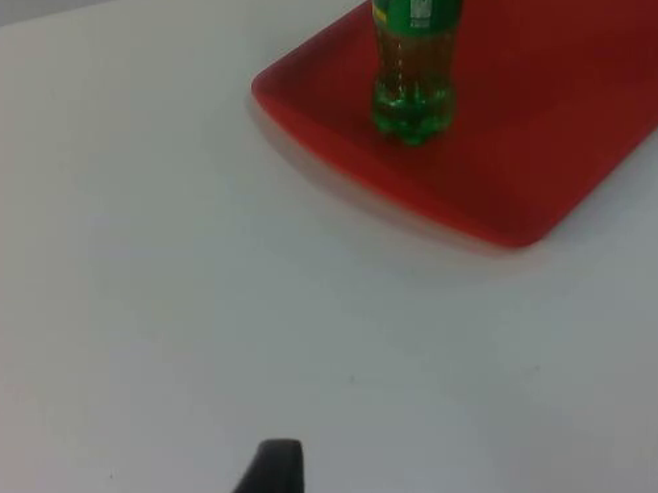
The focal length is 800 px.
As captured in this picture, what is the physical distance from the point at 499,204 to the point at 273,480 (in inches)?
18.09

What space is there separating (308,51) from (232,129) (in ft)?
0.306

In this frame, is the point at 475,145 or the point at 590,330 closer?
the point at 590,330

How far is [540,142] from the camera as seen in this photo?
577 mm

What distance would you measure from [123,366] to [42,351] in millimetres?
51

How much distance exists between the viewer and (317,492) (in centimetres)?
41.5

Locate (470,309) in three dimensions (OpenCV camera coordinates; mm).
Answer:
(85, 38, 487)

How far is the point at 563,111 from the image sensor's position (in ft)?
1.958

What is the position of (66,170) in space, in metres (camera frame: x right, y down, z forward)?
(-0.189, -0.055, 0.586)

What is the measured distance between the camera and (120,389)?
46.2 cm

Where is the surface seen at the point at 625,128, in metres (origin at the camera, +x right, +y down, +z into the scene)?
(0.210, -0.084, 0.581)

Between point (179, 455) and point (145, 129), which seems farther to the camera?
point (145, 129)

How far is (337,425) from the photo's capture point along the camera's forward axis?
1.443ft

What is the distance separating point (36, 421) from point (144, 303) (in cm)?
9.4

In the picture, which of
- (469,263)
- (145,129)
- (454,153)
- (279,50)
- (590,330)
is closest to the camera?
(590,330)

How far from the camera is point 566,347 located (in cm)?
46.6

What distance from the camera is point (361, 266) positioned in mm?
514

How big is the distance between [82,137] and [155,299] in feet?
0.569

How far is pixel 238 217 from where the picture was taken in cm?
54.7

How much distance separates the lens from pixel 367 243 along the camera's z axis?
0.526 m

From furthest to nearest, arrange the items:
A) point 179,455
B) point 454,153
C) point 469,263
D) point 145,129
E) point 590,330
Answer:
point 145,129
point 454,153
point 469,263
point 590,330
point 179,455

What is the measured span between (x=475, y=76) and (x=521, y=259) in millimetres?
183

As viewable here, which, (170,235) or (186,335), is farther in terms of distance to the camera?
(170,235)
